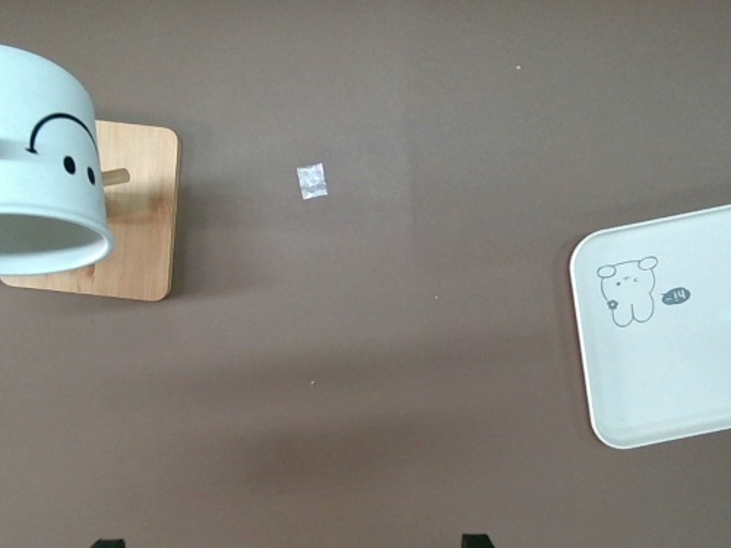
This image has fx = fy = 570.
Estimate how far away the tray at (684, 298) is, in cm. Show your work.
Physical size ~ 22.0 cm
Edge pixels: (675, 217), (718, 430)
Size in the image = sqrt((718 - 675)**2 + (430 - 217)**2) = 217 px
Distance = focal length * physical size / size in the image = 570 * 22.0 / 217 = 57.8 cm
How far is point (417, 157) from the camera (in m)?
0.529
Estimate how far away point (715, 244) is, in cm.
54.2
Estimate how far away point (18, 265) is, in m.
0.334
